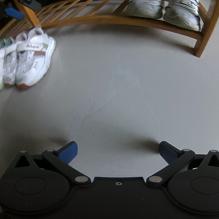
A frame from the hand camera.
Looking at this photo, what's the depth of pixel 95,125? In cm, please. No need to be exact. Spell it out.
Eighteen centimetres.
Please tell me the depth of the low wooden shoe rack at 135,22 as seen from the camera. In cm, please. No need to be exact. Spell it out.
Eighteen centimetres.
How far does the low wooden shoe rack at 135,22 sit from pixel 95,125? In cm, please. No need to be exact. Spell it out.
Nineteen centimetres.
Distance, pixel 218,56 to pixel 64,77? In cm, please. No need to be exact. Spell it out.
Thirty-three centimetres.
